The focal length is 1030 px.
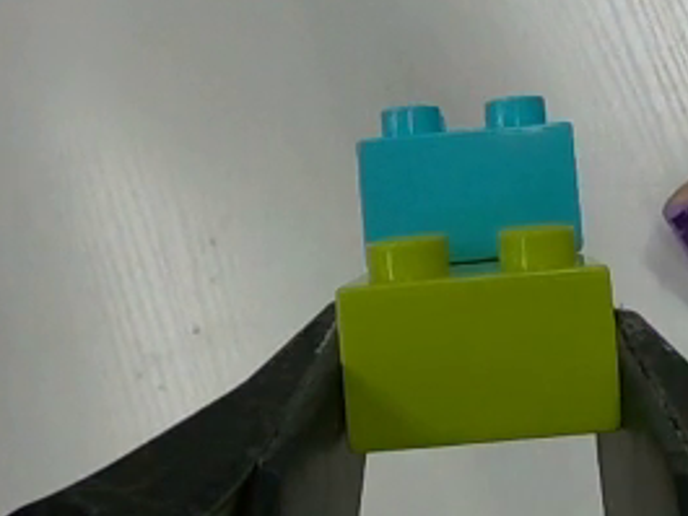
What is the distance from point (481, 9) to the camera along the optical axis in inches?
16.15

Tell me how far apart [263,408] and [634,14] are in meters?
0.33

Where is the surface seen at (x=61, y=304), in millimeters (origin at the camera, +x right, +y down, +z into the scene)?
(-110, 18, 423)

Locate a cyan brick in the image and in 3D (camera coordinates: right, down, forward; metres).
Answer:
[468,177], at (0.018, -0.012, 0.146)

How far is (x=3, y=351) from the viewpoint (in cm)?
42.4

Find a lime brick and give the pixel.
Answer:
(479,359)

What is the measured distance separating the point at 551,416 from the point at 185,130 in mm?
332

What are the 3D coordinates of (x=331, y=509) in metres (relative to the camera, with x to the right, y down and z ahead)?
(-0.001, 0.027, 0.115)

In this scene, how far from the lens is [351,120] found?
412mm

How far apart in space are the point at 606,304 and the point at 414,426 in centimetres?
2.6

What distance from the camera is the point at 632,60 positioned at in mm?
390

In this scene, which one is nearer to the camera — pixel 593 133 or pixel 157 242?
pixel 593 133

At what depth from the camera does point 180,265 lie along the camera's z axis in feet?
1.36

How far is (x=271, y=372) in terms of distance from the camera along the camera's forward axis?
11.8cm

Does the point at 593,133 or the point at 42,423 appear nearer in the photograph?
the point at 593,133

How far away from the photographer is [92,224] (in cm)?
42.9

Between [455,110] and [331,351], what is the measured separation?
290 millimetres

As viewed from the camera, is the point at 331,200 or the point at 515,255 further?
the point at 331,200

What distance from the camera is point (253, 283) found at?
406mm
